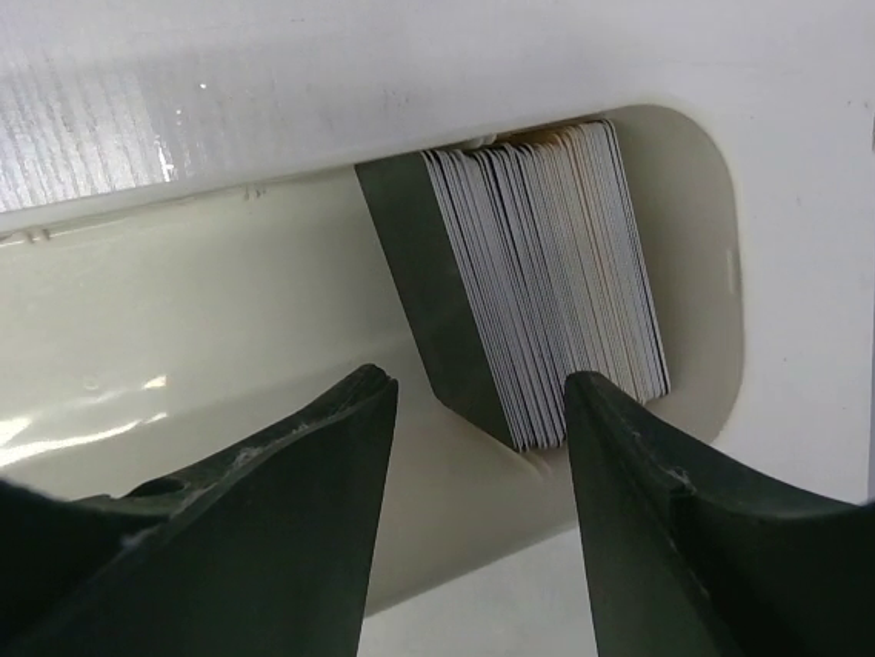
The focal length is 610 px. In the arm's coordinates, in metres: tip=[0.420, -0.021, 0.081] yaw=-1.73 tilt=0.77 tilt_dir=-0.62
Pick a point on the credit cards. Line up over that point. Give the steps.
Credit cards: at (538, 288)
Going straight down, the gripper lands at: (437, 344)
Error right in the picture: about 0.020 m
Error up in the picture: about 0.019 m
Picture right, in the arm's axes = (cos(yaw), sin(yaw)) = (cos(-1.73), sin(-1.73)) = (-0.159, -0.987)
Picture up, in the arm's axes = (-sin(yaw), cos(yaw)) = (0.987, -0.159)
Move = error right * picture right + error up * picture up = 0.020 * (-0.159, -0.987) + 0.019 * (0.987, -0.159) = (0.016, -0.023) m
Target = tip + move = (0.420, -0.021) + (0.016, -0.023) = (0.436, -0.044) m
Length of the move = sqrt(0.016^2 + (-0.023)^2) = 0.028 m
Lined up before the move (within 0.02 m)? 0.028 >= 0.02, so no
